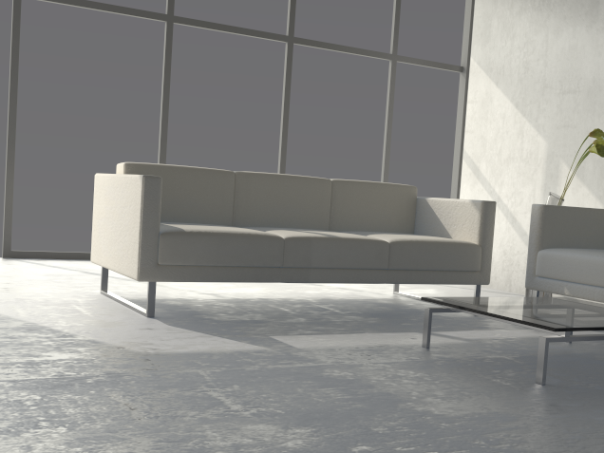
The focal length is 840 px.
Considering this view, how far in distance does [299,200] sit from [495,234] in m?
1.87

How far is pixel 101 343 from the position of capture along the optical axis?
291cm

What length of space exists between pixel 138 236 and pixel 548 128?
2.99 m

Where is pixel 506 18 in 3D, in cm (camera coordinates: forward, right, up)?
(577, 141, 143)

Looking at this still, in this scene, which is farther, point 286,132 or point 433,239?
point 286,132

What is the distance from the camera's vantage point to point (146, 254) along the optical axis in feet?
11.5

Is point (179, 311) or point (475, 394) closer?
point (475, 394)

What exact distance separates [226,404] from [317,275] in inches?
68.7

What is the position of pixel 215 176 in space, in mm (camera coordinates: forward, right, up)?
(4260, -433, 250)

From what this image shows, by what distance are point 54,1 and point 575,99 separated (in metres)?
3.45

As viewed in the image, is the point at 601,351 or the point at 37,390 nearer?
the point at 37,390

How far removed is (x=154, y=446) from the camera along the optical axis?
1.79 metres

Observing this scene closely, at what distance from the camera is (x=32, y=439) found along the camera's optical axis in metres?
1.80

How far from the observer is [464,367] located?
287 cm

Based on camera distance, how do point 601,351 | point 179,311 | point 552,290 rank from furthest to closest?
point 552,290 → point 179,311 → point 601,351

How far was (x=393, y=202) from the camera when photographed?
15.6 ft

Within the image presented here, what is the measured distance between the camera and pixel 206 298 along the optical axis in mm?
4274

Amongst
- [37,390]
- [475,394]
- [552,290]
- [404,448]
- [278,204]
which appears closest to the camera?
[404,448]

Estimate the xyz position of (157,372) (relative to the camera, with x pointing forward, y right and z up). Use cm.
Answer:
(250, -43, -43)

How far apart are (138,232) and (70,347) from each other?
80 centimetres

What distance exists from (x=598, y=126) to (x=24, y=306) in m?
3.38

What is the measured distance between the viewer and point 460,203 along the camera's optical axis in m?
4.49

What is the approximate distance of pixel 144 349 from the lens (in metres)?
2.86
